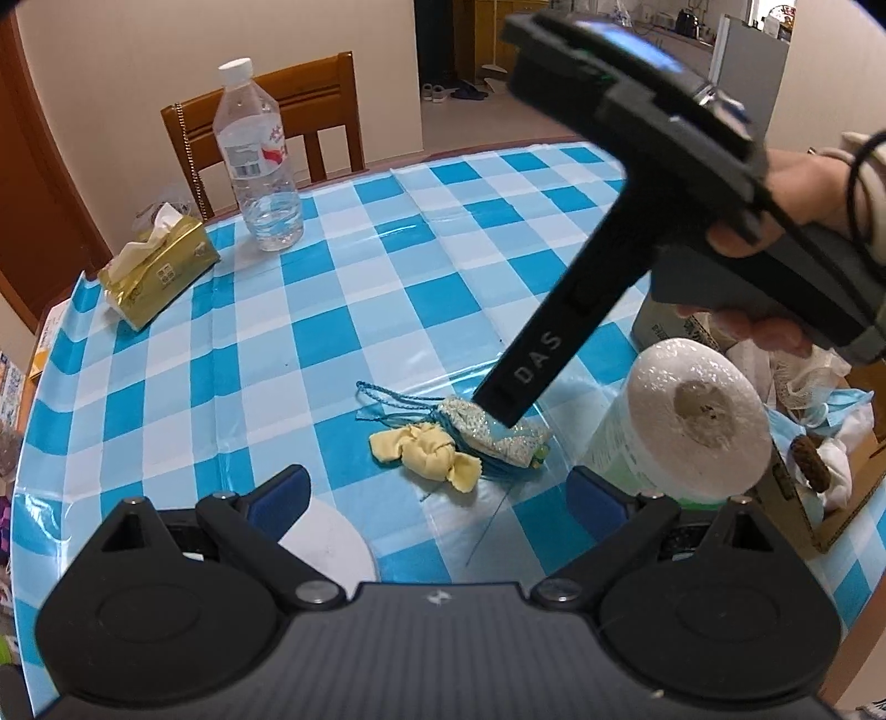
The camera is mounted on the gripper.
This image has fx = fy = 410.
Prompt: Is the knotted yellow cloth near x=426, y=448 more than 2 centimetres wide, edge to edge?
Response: Yes

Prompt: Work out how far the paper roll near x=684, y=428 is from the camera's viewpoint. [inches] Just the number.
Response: 7.4

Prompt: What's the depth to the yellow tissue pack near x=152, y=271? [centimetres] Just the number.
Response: 36.4

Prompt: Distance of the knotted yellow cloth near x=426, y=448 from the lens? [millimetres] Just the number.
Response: 274

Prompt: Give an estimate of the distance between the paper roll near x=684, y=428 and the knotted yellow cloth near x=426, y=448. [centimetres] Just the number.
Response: 16.4

